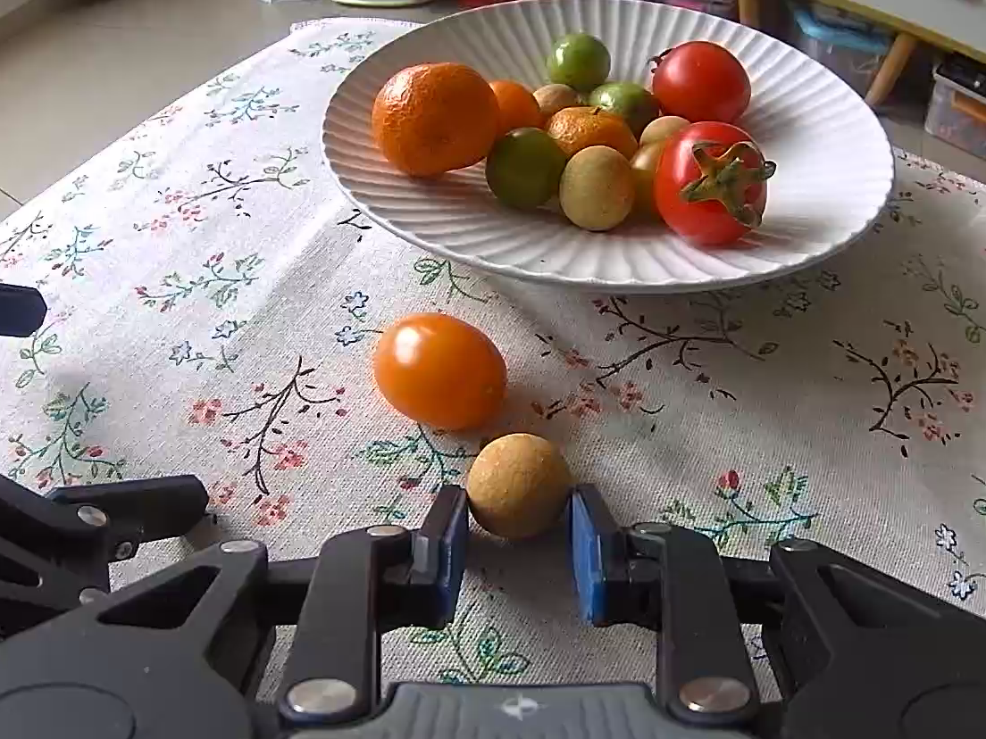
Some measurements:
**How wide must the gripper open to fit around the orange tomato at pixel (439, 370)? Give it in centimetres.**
Roughly 3.8 centimetres.

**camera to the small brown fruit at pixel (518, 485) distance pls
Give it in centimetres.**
The small brown fruit at pixel (518, 485) sits about 13.8 centimetres away.

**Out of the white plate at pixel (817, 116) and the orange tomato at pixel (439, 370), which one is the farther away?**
It would be the white plate.

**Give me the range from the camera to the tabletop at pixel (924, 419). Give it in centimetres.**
Approximately 17.9 centimetres.

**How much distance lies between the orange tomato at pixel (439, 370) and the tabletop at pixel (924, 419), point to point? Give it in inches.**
Estimated: 5.8 inches.

